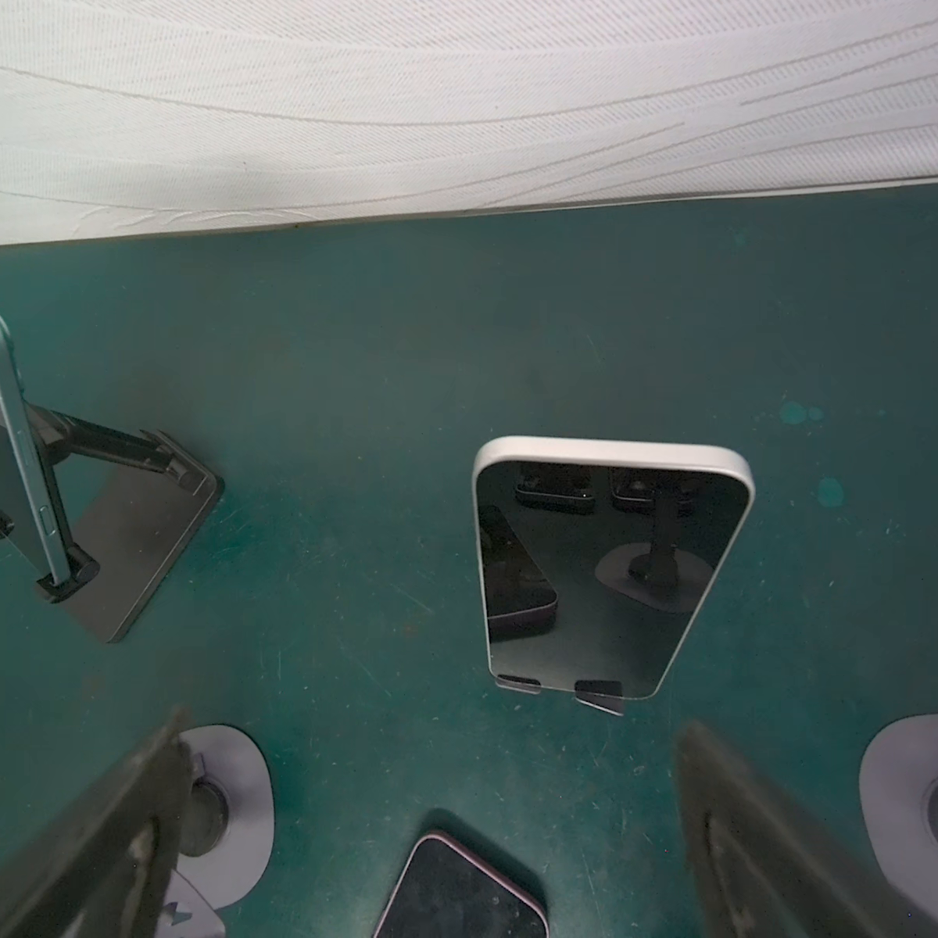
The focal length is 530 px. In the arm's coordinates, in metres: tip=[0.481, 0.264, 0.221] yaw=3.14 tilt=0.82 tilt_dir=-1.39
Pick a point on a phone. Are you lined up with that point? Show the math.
Phone: pixel (606, 569)
Spot straight below the gripper: (498, 680)
Offset right in the picture ≈ 0.043 m
Offset up in the picture ≈ 0.037 m
Picture right, in the arm's axes = (cos(yaw), sin(yaw)) = (cos(3.14), sin(3.14)) = (-1.000, 0.002)
Picture up, in the arm's axes = (-sin(yaw), cos(yaw)) = (-0.002, -1.000)
Move = offset right × picture right + offset up × picture up = 0.043 × (-1.000, 0.002) + 0.037 × (-0.002, -1.000) = (-0.043, -0.037) m
Target = tip + move = (0.481, 0.264) + (-0.043, -0.037) = (0.438, 0.227) m
Distance to move = √((-0.043)² + (-0.037)²) = 0.057 m
Lined up (within 0.02 m)? 0.057 ≥ 0.02, so no
